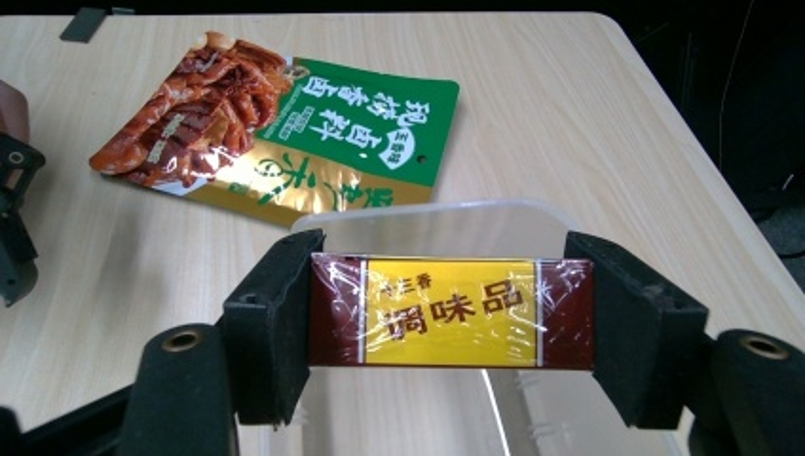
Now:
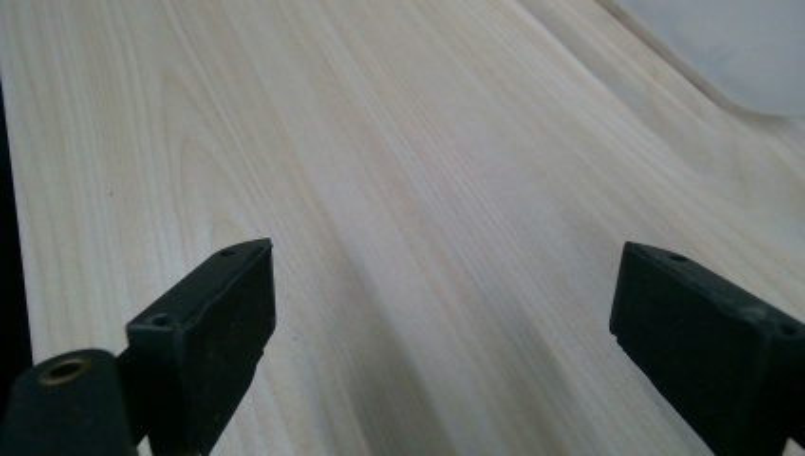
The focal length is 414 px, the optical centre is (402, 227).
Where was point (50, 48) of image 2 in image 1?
out of view
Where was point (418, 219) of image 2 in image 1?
out of view
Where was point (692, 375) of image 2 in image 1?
on the gripper
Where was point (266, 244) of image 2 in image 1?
on the gripper
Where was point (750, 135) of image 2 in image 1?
out of view
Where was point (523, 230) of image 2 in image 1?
out of view
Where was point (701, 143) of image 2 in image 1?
out of view
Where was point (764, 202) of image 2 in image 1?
out of view
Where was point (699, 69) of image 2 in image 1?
out of view
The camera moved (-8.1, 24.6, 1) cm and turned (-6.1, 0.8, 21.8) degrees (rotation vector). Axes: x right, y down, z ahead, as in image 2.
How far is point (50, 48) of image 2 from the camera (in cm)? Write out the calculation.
In image 1: out of view, so can't triangulate
Estimated depth ≈ 20.3 cm
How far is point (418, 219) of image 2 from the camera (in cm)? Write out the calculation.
In image 1: out of view, so can't triangulate
Estimated depth ≈ 14.7 cm
